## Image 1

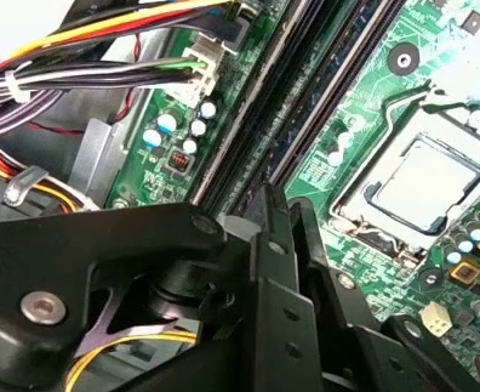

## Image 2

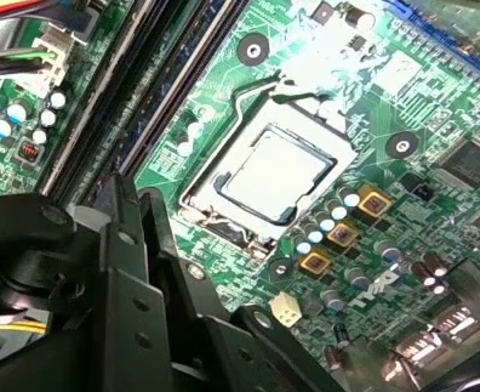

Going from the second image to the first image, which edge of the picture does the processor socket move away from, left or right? Left.
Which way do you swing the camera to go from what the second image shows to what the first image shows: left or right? Left.
